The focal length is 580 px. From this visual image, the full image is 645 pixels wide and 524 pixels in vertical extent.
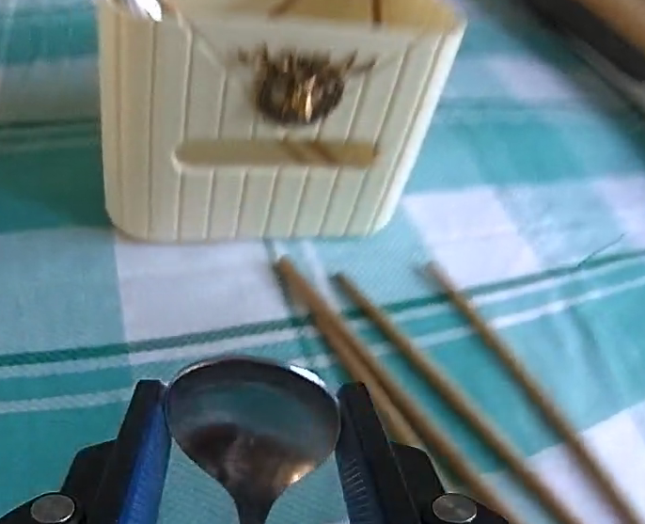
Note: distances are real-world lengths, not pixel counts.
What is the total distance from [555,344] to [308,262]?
0.14 metres

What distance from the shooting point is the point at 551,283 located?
334mm

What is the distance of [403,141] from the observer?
0.900ft

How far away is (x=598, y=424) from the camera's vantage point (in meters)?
0.27

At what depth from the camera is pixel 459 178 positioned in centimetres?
38.1

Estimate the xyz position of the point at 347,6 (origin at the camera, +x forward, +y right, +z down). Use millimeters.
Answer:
(312, 17, -146)

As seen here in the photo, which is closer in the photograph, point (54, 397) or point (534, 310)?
point (54, 397)

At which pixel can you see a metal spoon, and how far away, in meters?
(253, 428), 0.107 meters

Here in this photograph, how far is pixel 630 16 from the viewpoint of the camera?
0.53m

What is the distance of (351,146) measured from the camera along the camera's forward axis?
10.54 inches

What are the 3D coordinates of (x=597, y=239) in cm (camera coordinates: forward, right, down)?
(37.4, 19.3, -1.5)

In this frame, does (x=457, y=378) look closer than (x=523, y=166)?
Yes

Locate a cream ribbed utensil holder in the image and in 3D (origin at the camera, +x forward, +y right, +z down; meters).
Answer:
(270, 117), at (0.241, -0.021, -0.061)

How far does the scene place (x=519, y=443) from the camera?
0.840ft

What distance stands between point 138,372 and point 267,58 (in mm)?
141

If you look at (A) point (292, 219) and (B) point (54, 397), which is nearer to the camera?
(B) point (54, 397)

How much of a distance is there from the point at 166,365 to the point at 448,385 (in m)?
0.13

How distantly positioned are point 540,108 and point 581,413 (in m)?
0.30

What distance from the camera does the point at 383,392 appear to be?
257 mm
